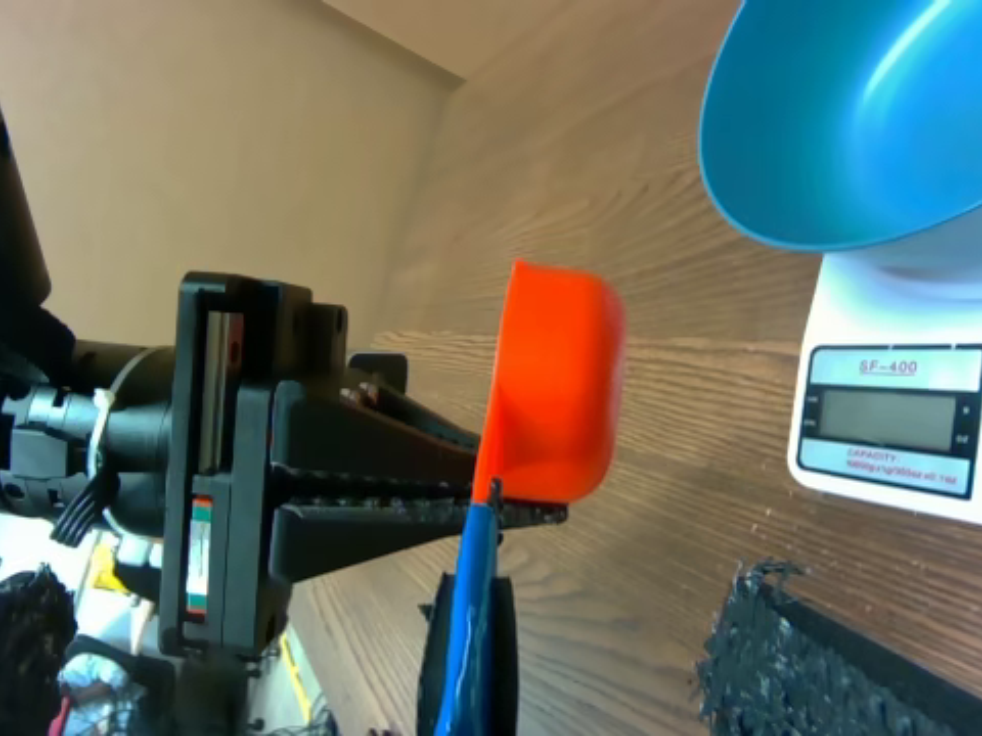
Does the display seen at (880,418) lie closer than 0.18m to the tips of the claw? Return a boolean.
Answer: false
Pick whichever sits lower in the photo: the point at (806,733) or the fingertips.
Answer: the point at (806,733)
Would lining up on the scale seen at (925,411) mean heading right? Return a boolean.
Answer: true
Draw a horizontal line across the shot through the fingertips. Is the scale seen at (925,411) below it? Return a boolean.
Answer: false
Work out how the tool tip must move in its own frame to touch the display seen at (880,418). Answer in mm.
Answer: right by 192, down by 58, forward by 161
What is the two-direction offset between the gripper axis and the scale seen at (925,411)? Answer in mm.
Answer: right by 198, down by 49
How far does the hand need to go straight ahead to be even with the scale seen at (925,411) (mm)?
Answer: 149
